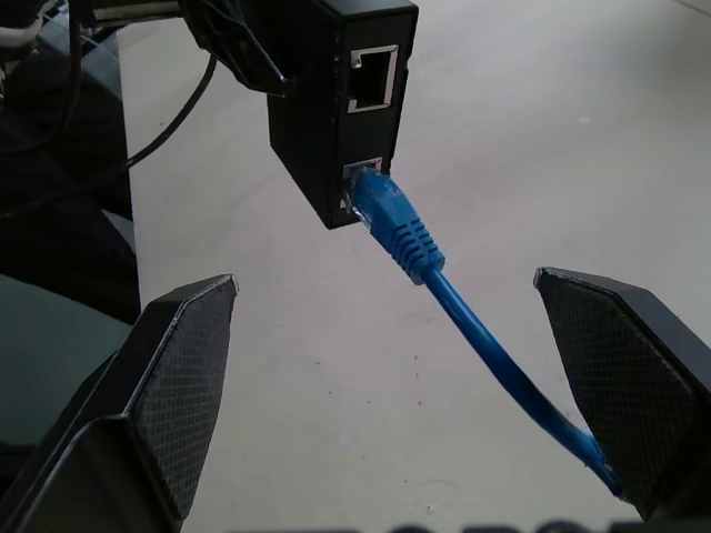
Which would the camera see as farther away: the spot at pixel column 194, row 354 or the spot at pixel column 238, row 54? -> The spot at pixel column 238, row 54
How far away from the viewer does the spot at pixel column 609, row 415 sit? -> 77 millimetres
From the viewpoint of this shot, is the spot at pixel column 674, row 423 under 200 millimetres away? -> Yes
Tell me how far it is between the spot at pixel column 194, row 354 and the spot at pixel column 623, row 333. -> 73 millimetres
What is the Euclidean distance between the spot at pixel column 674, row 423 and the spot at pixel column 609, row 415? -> 15 millimetres
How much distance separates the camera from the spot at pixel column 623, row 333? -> 72 millimetres
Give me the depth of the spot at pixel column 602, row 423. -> 79 millimetres
